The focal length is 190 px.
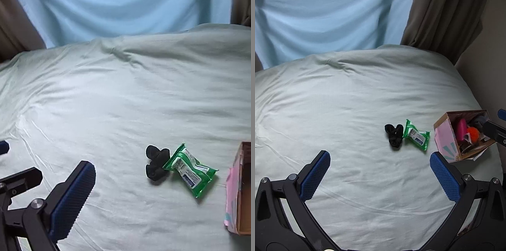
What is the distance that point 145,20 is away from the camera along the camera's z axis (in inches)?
35.24

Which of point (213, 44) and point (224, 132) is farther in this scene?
point (213, 44)

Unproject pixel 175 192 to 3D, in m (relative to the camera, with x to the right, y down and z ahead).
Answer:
(0.105, 0.151, 0.388)

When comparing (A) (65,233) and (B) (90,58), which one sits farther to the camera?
(B) (90,58)

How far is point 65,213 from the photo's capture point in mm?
84

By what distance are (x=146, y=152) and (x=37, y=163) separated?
1.192 ft

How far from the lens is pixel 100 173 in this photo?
1.544 feet

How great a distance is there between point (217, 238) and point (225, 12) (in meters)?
0.971

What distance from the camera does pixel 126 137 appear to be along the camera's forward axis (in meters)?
0.501

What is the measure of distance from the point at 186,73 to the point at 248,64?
0.700ft

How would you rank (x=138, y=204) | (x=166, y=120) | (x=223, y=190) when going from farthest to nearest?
(x=166, y=120) > (x=138, y=204) > (x=223, y=190)

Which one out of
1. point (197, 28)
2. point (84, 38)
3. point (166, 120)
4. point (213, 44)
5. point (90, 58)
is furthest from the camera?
point (84, 38)

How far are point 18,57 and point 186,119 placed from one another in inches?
42.73

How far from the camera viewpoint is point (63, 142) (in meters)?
0.560

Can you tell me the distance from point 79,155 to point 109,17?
79.3 cm

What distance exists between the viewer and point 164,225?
35.9 centimetres

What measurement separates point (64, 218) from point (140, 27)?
41.19 inches

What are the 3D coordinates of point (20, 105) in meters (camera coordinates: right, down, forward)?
(-0.483, -0.074, 0.743)

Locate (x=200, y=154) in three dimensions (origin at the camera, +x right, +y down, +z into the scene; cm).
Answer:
(17.3, 7.1, 41.1)

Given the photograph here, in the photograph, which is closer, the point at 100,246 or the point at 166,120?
the point at 100,246

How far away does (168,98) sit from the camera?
0.519 meters

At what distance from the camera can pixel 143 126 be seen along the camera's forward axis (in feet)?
1.643

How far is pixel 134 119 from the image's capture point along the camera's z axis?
52.2 centimetres
